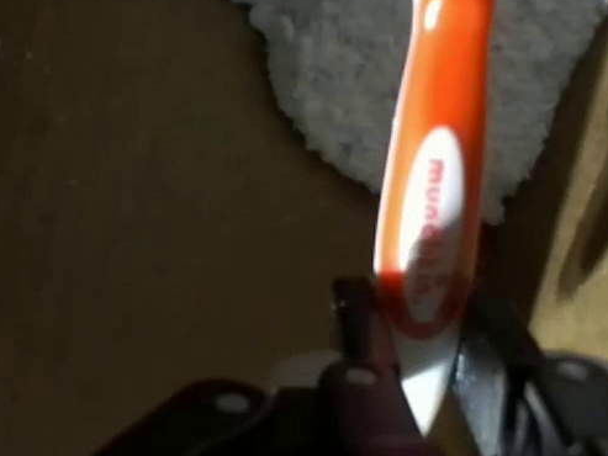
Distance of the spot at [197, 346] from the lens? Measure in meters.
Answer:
It's roughly 0.177 meters from the lens.
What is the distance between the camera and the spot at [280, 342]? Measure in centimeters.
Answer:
About 18.9 centimeters.
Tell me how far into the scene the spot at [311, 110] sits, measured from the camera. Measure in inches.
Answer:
Roughly 8.1 inches.
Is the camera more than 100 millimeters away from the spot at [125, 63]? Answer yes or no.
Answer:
Yes
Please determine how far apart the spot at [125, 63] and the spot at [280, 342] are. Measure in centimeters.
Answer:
Looks like 6.6 centimeters.
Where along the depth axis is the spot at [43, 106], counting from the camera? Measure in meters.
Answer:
Depth: 0.171 meters.
